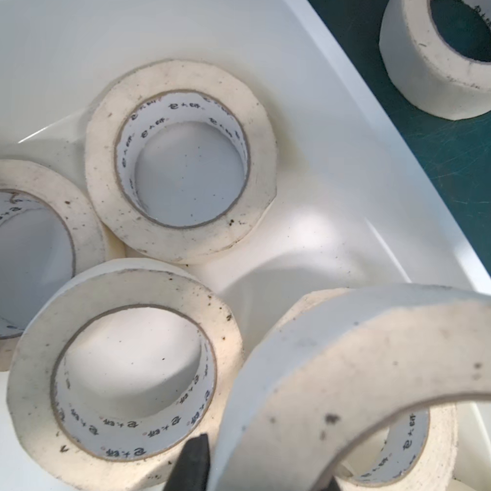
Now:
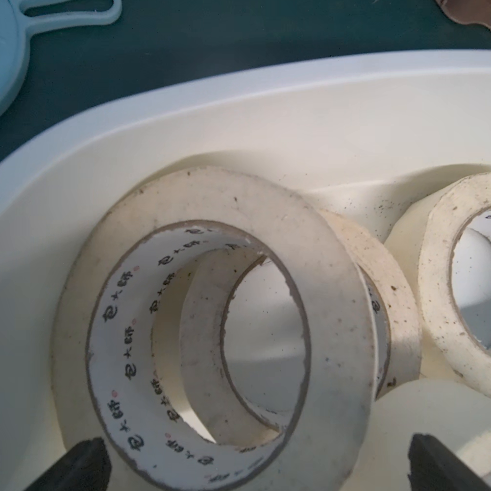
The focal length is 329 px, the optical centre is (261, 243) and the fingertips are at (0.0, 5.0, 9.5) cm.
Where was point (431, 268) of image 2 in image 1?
[98, 174]
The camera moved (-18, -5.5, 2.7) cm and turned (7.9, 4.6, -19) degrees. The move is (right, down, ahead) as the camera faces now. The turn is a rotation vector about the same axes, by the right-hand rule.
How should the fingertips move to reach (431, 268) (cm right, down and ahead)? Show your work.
In image 1: (98, 174)
Lens distortion: small
Without the rotation = (98, 174) rotated by (-7.9, -4.6, 19) degrees = (95, 164)
Disparity in x = 95 - 431 = -336 px
Pixels from centre = 95 - 261 = -166 px
Depth = (focal length × move right - pixels from centre × move ahead) / disparity = (329 × (-18) - (-166) × 2.7) / (-336) = (-5922 - (-448.2)) / (-336) = -5473.8 / (-336) = 16.3 cm
Right of the camera = (x - centre x) × depth / focal length = (431 - 261) × 16.3 / 329 = 8.4 cm
Down from the camera = (y - centre y) × depth / focal length = (268 - 243) × 16.3 / 329 = 1.2 cm
Offset = (right, down, depth) - fingertips = (8.4, 1.2, 16.3) - (0.0, 5.0, 9.5) = (8.4, -3.8, 6.8) cm
Between the fingers? no
